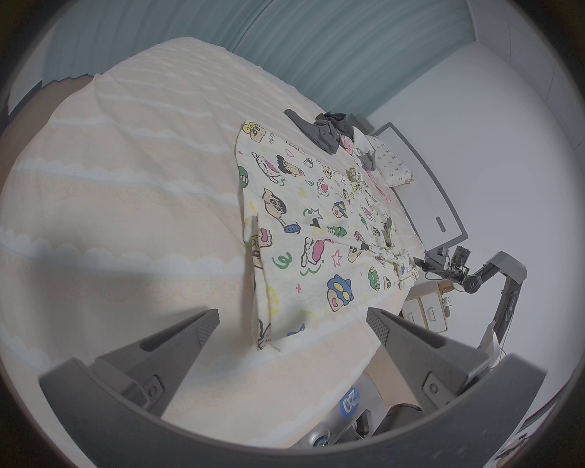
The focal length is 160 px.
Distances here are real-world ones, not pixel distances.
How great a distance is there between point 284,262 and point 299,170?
0.693ft

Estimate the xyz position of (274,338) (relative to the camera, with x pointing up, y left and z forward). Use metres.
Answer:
(-0.079, 0.013, 0.107)

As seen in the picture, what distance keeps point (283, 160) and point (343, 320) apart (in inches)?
10.74

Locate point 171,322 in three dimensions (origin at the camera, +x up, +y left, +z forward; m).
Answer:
(-0.060, 0.081, 0.082)

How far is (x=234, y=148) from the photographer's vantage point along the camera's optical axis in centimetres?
20.6

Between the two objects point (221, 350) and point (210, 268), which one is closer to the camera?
point (221, 350)

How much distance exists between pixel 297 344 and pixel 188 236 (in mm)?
137

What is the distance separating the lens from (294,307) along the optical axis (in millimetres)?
126

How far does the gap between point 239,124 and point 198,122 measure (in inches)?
3.14

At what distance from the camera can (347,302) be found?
17.4cm

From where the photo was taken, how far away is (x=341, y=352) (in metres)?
0.16

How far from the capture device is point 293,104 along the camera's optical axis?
0.55m

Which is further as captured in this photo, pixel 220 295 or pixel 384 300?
pixel 384 300

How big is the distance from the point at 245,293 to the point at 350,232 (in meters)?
0.25

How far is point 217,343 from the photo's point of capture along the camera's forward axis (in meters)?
0.09

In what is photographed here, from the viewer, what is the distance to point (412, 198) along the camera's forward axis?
1313 mm

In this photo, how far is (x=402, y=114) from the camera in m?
1.30

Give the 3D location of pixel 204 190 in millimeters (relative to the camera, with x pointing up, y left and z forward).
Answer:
(45, 89, 146)

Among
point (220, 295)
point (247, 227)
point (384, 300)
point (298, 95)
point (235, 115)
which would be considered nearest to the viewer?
point (220, 295)

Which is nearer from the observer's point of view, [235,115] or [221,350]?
[221,350]

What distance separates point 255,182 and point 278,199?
0.124ft

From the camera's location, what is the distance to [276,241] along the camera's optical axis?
0.493 ft

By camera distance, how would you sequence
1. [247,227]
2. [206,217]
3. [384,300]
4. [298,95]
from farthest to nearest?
[298,95]
[384,300]
[247,227]
[206,217]
